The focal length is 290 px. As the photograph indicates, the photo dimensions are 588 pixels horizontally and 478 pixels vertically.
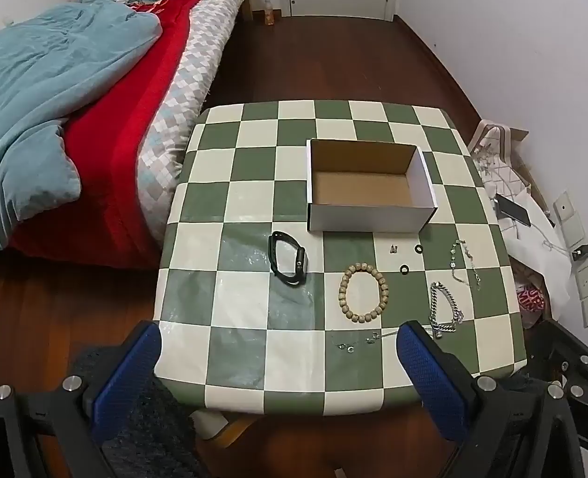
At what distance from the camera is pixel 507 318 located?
347 millimetres

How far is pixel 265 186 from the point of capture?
1.516ft

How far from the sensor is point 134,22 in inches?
23.41

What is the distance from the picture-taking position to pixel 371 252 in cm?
40.5

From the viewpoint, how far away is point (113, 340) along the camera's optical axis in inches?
29.71

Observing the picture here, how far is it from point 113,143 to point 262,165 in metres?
0.303

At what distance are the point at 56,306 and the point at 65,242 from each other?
0.452m

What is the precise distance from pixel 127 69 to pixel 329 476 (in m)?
1.235

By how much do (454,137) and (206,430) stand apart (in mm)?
725

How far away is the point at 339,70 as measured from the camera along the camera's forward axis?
4.511ft

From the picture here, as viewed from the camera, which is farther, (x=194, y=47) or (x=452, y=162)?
(x=194, y=47)

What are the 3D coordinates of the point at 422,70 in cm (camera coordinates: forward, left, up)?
(141.7, -80.3, 102.3)

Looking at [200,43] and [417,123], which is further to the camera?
[200,43]

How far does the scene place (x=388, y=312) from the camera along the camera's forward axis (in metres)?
0.364

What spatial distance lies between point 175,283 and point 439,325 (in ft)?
1.243

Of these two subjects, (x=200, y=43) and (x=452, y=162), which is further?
(x=200, y=43)

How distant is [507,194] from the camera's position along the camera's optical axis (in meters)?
0.754

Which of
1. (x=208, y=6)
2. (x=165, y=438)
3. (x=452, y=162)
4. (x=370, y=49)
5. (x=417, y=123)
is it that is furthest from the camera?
(x=370, y=49)

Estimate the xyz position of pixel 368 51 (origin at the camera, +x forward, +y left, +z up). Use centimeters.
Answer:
(150.5, -49.3, 119.1)

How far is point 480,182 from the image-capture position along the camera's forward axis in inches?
18.28

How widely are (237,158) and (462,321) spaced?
45.5cm

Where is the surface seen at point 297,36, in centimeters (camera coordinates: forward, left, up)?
(160.8, -4.5, 137.7)

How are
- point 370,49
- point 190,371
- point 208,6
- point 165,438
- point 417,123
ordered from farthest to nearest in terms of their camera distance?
point 370,49 > point 208,6 > point 417,123 > point 190,371 > point 165,438
